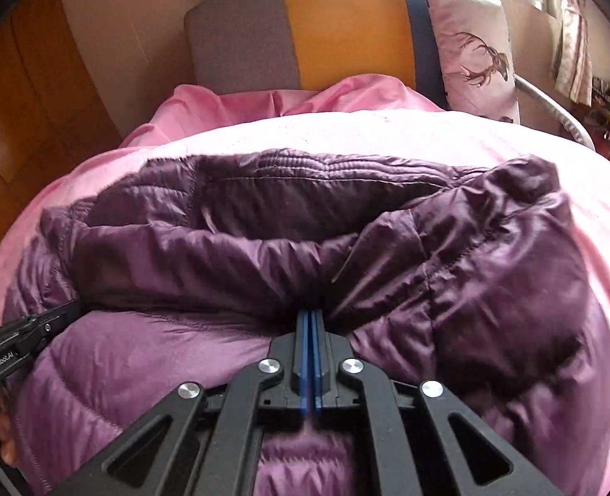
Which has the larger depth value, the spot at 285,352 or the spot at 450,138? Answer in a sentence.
The spot at 450,138 is the more distant one.
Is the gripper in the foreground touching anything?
Yes, its tips appear to be pressed into the purple puffy fabric.
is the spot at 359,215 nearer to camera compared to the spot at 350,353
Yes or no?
No.
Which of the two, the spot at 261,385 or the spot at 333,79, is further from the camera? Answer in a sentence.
The spot at 333,79 is the farther one.
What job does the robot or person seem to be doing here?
Apparently folding or arranging a puffy garment.
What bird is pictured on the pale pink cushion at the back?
It's not a bird; it's a stag.
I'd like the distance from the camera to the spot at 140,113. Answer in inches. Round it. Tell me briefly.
Roughly 41 inches from the viewpoint.
